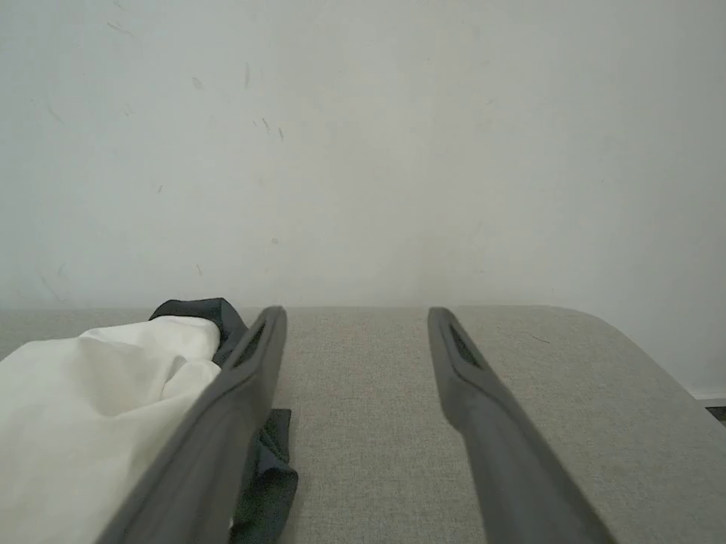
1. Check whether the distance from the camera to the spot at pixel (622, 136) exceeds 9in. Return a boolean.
True
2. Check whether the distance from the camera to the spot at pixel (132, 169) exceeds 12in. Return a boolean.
True
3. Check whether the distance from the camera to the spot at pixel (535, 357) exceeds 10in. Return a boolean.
True
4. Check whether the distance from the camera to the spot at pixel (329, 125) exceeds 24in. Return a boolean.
False
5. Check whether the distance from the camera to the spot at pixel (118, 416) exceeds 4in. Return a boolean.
True
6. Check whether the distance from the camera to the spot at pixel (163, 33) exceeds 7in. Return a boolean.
True
